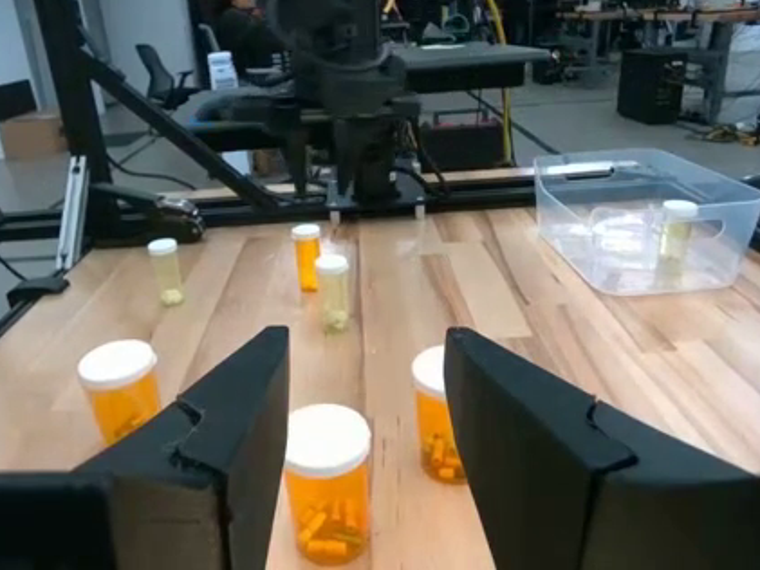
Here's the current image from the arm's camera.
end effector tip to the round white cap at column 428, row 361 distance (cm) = 21.5
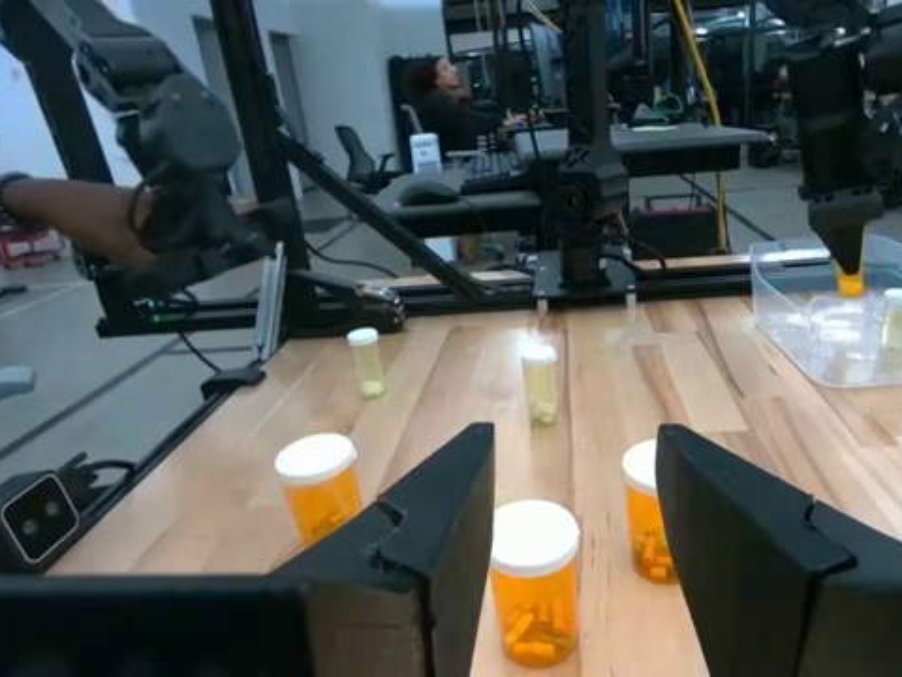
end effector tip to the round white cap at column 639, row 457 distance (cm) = 21.4
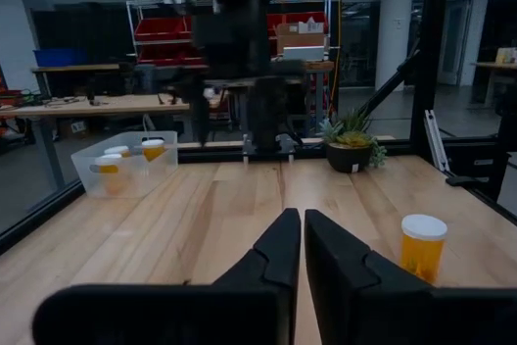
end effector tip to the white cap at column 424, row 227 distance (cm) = 27.4
